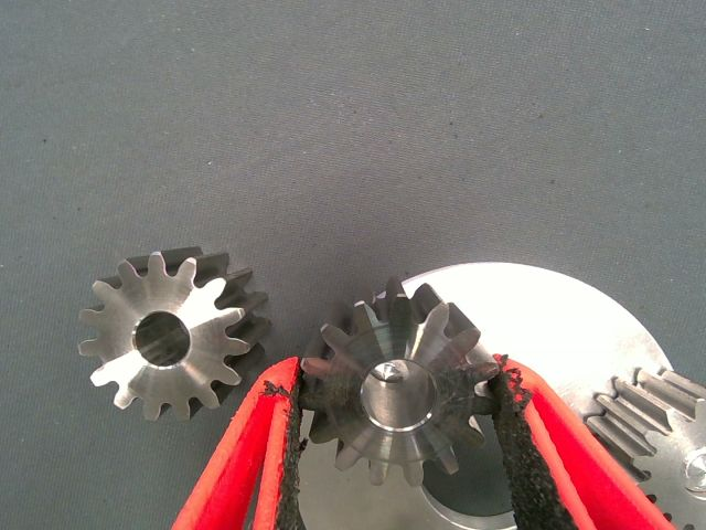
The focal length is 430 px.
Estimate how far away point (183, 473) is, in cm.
15.6
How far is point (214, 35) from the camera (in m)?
0.140
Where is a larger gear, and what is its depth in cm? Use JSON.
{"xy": [651, 425], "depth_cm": 12.0}
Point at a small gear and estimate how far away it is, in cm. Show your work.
Location: (172, 320)
Edges: (166, 251), (181, 418)
Size in the image = √((181 − 166)² + (418 − 251)²) = 168 px
Real size ≈ 4.9 cm
Depth = focal length × real size / size in the image = 430 × 4.9 / 168 = 12.5 cm
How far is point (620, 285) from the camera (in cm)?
14.6
